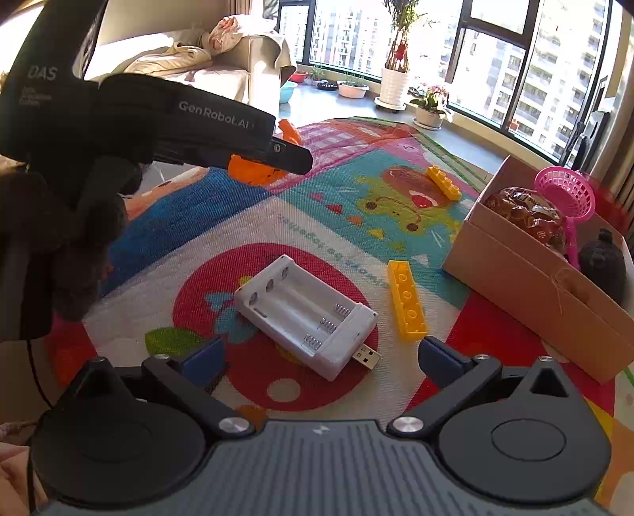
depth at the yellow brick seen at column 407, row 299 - 19.8 cm
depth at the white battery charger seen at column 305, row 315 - 18.2 cm
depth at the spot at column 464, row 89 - 228.0 cm
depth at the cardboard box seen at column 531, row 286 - 18.6 cm
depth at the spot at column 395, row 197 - 31.0 cm
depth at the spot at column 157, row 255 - 20.5 cm
